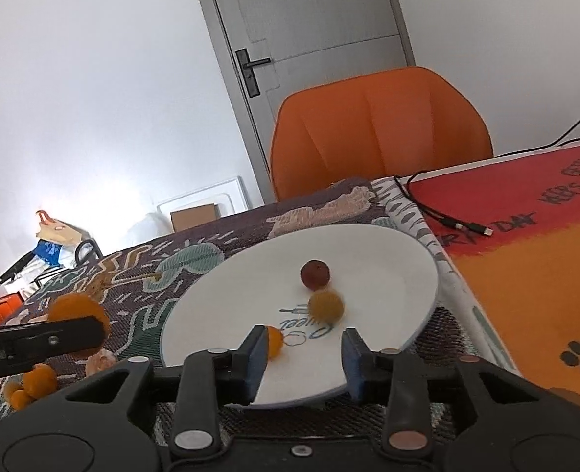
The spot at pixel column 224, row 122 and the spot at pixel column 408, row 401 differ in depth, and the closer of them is the spot at pixel column 408, row 401.
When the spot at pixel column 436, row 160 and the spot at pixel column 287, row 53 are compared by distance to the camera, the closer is the spot at pixel column 436, row 160.
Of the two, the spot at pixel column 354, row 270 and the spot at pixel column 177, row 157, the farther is the spot at pixel column 177, row 157.
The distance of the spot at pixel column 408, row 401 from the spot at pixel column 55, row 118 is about 2.12 m.
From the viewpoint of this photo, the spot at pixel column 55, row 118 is 1.60 m away.
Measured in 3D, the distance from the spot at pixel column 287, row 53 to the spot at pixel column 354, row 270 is 1.49 m.
